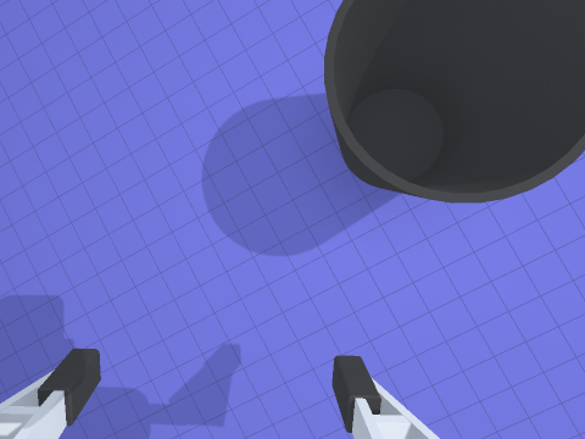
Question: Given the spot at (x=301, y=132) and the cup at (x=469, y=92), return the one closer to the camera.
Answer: the cup at (x=469, y=92)

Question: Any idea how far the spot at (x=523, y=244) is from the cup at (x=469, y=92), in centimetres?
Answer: 9.1cm

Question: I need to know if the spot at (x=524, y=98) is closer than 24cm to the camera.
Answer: yes

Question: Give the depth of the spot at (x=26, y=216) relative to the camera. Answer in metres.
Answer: 0.236m

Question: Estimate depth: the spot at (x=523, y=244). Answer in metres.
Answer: 0.224m

